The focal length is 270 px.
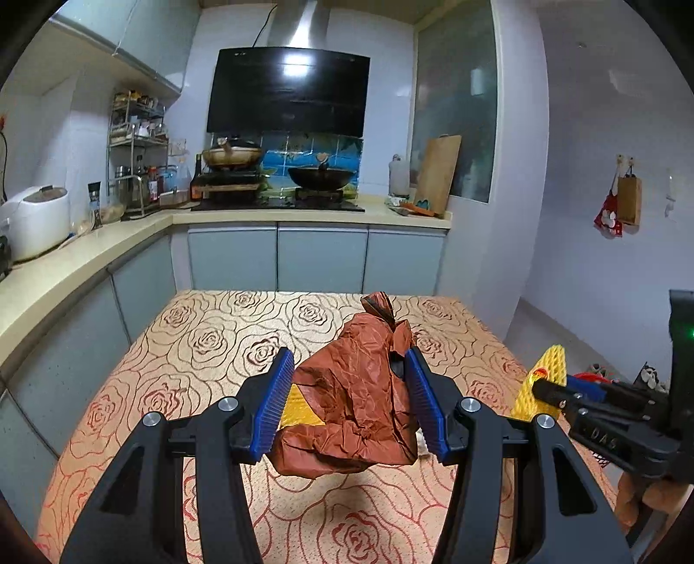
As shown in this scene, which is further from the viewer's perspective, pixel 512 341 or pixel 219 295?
pixel 512 341

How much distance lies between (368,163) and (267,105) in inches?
27.40

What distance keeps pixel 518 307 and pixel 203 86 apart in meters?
3.053

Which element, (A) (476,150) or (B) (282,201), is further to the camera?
(B) (282,201)

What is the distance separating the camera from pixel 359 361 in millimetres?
111

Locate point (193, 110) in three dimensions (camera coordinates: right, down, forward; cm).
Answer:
(-87.4, -101.4, 108.6)

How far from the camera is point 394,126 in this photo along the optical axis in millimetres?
1417

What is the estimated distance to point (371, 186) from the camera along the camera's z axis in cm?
156.1

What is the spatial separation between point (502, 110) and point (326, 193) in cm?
89.6

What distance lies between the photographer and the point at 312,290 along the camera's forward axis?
112.9cm

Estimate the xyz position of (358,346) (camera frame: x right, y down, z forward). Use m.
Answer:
(0.005, 0.025, 0.115)

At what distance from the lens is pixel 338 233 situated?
1056mm

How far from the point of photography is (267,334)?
0.427 m

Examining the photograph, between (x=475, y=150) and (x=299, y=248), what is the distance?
0.850 metres

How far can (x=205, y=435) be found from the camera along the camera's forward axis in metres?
0.057

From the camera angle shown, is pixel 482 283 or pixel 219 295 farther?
pixel 482 283

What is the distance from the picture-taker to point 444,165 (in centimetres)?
109.9

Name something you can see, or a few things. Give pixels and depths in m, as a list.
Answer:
- crumpled brown bag (356, 417): 0.098 m
